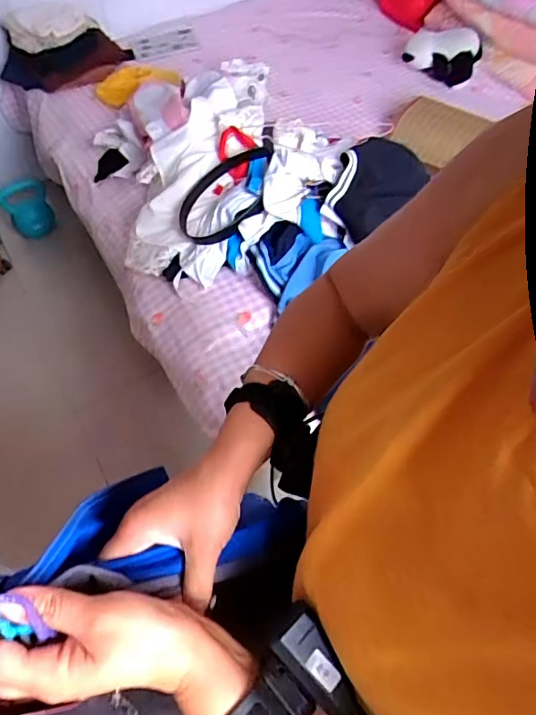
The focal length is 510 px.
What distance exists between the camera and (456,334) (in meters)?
0.27

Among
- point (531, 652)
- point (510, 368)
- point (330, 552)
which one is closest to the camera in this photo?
point (531, 652)

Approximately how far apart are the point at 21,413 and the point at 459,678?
1.83 metres

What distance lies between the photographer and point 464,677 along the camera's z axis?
0.22 metres

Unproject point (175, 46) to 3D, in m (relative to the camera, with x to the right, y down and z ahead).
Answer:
(-0.306, -1.029, 1.683)

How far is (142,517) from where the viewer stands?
1.166 feet

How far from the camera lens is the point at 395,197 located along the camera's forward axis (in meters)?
1.18

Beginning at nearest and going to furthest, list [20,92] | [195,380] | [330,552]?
[330,552], [195,380], [20,92]

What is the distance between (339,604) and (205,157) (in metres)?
1.13

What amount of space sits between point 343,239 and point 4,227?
1336mm

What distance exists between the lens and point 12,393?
1.80m

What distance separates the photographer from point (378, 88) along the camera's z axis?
155.9 cm

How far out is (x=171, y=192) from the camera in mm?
1258

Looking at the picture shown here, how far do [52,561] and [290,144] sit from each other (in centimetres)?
110.9

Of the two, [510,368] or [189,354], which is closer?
[510,368]

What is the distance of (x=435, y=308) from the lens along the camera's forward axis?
0.944 feet

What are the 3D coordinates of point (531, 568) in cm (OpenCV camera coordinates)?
(10.6, 8.5, 20.5)

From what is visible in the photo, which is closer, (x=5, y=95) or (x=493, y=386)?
(x=493, y=386)

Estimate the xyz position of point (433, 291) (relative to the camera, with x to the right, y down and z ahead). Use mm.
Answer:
(95, -38, 291)

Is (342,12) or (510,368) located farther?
(342,12)

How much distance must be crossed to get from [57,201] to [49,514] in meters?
1.13

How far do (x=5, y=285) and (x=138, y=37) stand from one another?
98.3 centimetres

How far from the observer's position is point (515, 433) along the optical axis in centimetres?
22.7
